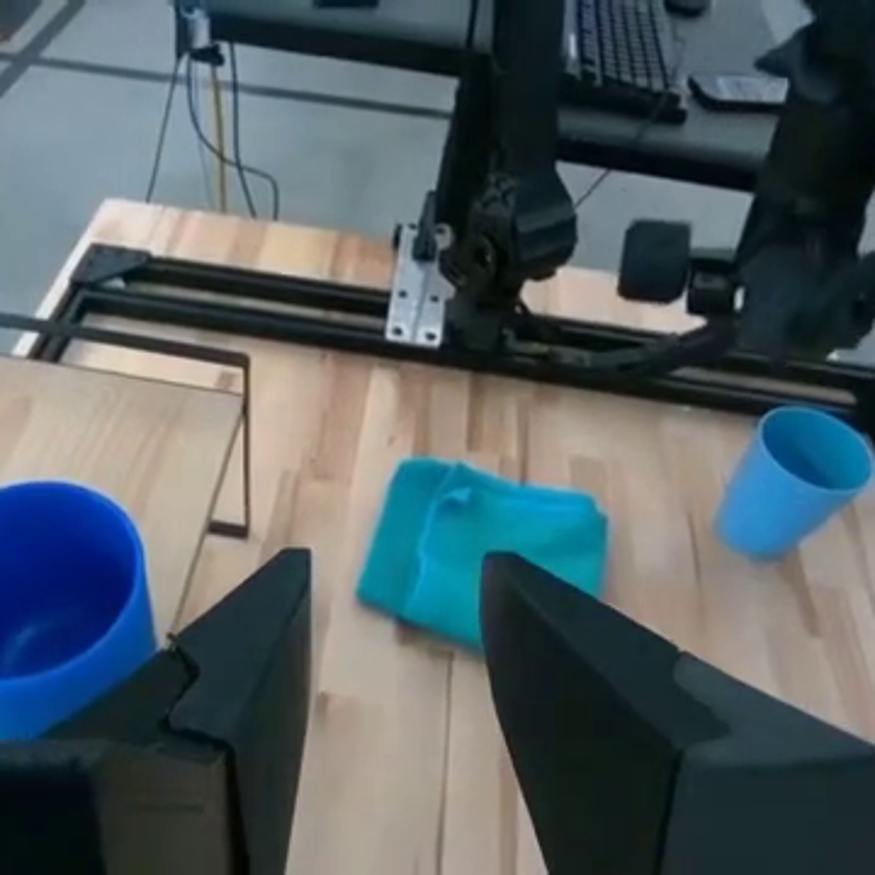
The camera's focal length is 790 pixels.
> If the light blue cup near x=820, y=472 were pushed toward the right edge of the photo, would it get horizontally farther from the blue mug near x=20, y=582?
yes
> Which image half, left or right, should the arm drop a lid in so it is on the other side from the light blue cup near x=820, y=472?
left
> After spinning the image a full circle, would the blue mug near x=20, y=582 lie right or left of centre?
left
